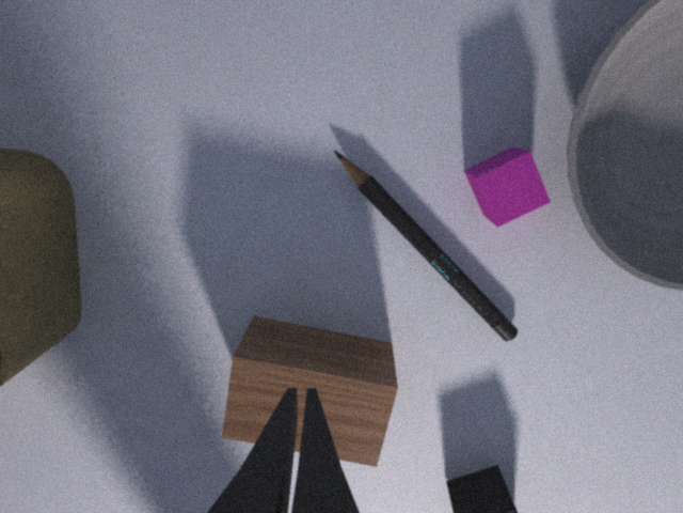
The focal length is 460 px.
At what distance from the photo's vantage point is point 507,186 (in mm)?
203

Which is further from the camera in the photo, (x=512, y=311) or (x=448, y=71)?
(x=512, y=311)

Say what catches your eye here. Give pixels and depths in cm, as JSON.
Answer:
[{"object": "block", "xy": [323, 364], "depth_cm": 22.1}, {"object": "pencil", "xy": [429, 250], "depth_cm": 23.0}]

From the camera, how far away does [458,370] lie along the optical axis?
25.9cm

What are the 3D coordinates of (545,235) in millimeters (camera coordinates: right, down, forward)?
(104, -11, 234)

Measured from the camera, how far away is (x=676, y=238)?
0.724ft

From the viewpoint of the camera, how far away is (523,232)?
23.4 centimetres

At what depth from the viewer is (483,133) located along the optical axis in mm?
220

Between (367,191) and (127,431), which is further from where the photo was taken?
(127,431)

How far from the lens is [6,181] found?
0.650 feet

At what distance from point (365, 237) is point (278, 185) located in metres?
0.052

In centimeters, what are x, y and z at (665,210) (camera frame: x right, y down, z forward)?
(15.7, -2.3, 22.4)

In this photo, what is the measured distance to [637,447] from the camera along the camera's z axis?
0.885 feet

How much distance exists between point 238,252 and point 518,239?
0.145m

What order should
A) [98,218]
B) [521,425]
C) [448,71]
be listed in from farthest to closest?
[521,425]
[98,218]
[448,71]

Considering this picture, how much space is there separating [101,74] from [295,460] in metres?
0.236

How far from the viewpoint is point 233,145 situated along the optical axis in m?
0.227

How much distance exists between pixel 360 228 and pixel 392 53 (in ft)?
0.273
